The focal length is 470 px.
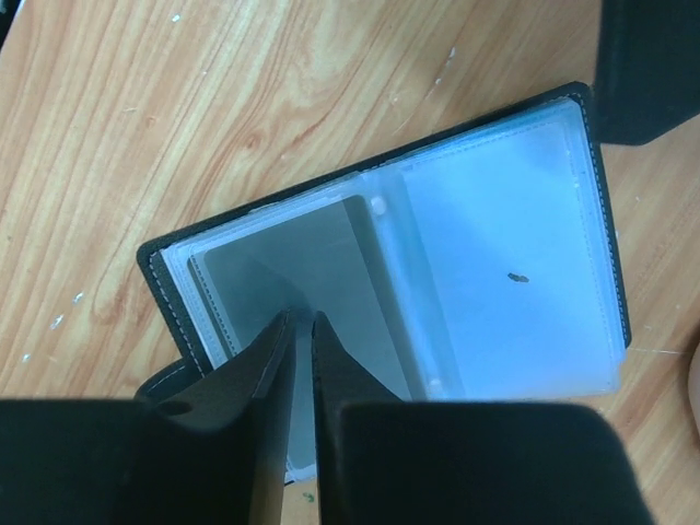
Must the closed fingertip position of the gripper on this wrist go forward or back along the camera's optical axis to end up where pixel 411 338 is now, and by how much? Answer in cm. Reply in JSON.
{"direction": "forward", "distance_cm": 1.9}

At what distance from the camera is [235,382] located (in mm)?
87

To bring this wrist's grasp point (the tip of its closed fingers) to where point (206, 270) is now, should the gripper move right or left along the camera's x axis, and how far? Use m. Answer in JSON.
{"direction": "left", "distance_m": 0.031}

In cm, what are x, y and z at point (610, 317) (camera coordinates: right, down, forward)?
(8.8, 1.9, 16.4)

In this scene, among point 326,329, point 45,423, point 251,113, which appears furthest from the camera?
point 251,113

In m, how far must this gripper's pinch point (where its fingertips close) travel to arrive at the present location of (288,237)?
0.027

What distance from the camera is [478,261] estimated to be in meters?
0.158

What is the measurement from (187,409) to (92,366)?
10.5 cm

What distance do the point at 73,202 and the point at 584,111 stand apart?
6.32 inches

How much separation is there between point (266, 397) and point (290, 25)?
110mm

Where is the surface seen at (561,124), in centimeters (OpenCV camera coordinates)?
(6.3, -4.1, 14.4)

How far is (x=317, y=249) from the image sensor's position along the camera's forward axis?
0.155 meters

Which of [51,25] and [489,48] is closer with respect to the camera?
[51,25]

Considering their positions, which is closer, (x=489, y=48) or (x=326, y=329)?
(x=326, y=329)

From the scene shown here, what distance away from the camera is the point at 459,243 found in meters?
0.156

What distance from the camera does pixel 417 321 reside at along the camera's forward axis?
6.50 inches

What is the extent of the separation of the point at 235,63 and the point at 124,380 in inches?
4.38

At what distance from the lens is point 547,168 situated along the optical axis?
14.8cm

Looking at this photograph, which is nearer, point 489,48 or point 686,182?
point 489,48

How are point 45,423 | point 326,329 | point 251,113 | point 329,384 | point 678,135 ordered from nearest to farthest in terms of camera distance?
point 45,423 → point 329,384 → point 326,329 → point 251,113 → point 678,135

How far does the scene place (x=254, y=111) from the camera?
5.71 inches

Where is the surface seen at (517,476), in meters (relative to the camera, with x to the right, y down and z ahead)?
(0.011, 0.014, 0.031)

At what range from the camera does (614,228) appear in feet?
0.581

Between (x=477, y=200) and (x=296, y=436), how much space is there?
0.103 m

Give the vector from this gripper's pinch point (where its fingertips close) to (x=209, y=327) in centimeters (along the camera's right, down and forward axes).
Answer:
(-3.1, 0.3, 0.5)

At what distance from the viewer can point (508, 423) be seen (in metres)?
0.034

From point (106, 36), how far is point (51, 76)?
0.020m
